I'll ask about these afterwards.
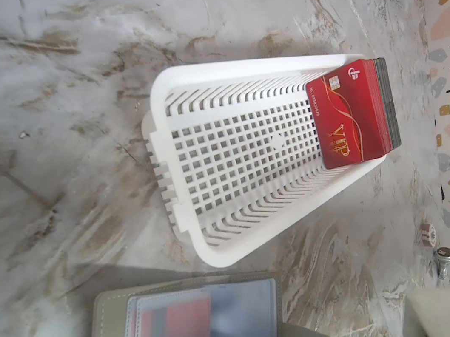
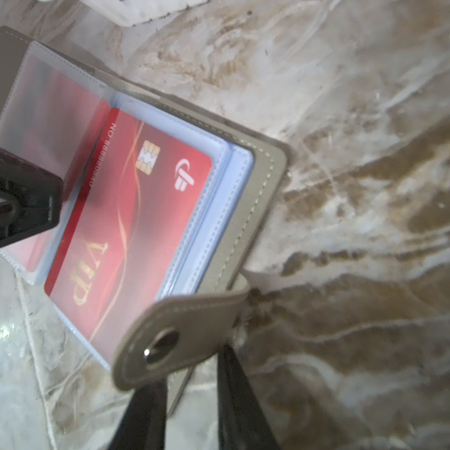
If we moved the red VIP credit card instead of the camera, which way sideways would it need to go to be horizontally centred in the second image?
Right

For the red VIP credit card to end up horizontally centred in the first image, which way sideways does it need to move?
Left

